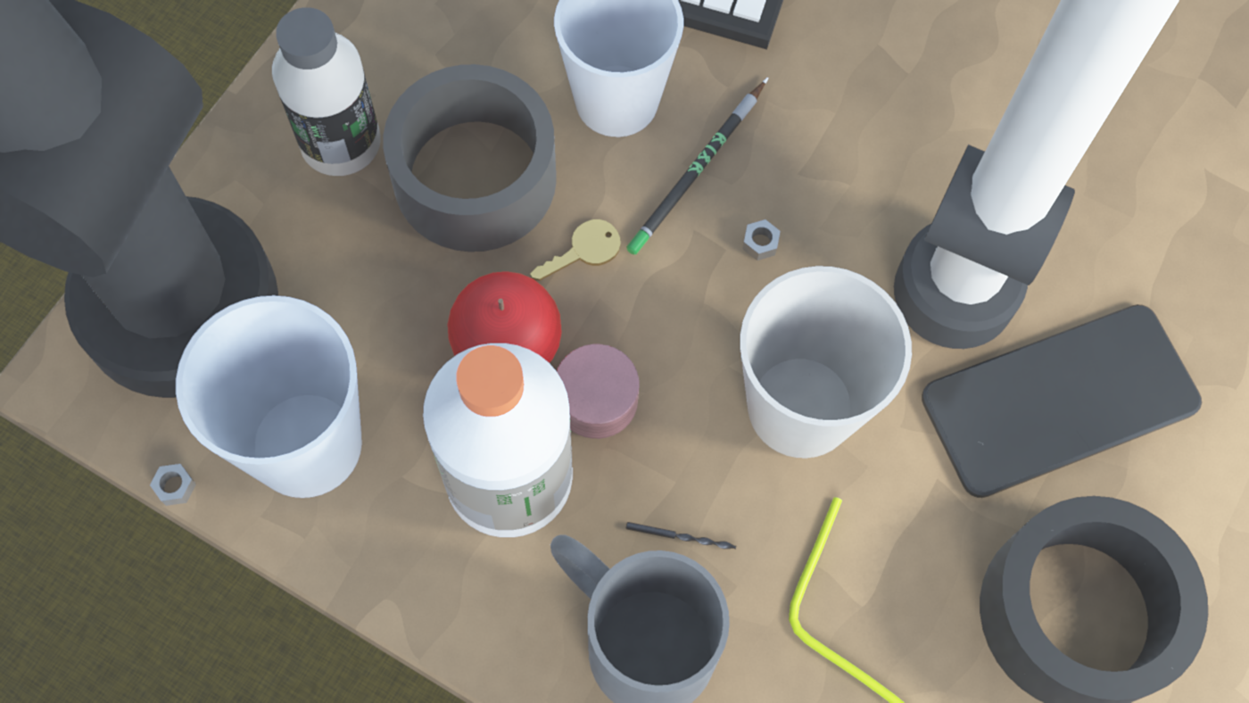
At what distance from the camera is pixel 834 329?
802mm

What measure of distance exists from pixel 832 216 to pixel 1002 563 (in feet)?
0.76

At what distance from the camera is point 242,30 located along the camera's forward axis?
1.71 meters

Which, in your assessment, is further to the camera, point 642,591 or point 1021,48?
point 1021,48

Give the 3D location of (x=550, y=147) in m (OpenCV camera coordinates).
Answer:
(-0.042, -0.114, 0.832)

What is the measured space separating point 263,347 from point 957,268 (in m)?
0.37

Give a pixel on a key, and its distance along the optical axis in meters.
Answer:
(585, 248), 0.859 meters

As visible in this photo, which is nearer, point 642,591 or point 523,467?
point 523,467

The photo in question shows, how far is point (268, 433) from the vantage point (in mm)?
815

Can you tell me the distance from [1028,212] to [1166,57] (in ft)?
0.89

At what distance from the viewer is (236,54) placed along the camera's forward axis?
170.0 centimetres

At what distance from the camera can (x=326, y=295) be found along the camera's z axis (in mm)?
850

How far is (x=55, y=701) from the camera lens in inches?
56.58

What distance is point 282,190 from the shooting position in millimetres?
873

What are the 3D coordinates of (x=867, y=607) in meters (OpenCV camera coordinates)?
(0.129, 0.136, 0.791)

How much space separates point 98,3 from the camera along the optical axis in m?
1.72

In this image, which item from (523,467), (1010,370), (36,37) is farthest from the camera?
(1010,370)

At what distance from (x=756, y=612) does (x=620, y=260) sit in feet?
0.71
